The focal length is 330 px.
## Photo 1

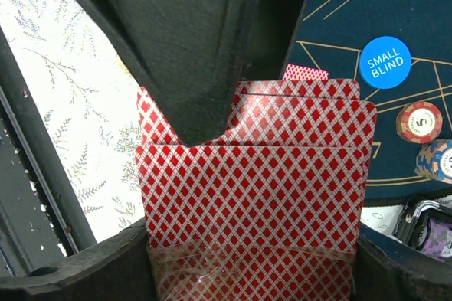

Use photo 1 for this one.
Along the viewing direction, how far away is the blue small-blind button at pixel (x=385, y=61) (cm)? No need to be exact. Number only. 32
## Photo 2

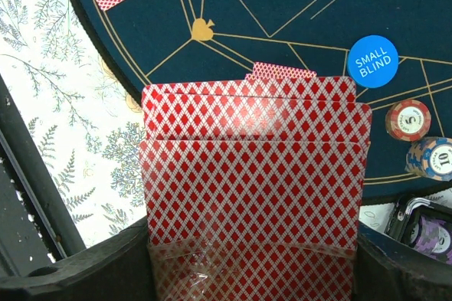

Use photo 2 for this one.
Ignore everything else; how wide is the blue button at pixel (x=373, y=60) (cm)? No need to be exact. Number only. 5
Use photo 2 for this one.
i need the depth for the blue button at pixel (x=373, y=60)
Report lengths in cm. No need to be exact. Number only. 32
